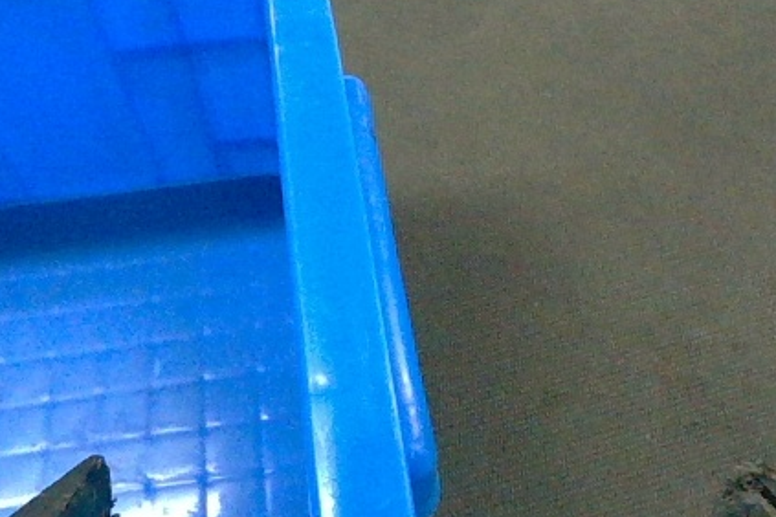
### Which way, and how far, should the hand shift sideways to be centered on the blue box? Round it.
From here, 15 centimetres left.

### Determine the axial distance between the fingertips and the blue box. Round it.
Still 25 centimetres.

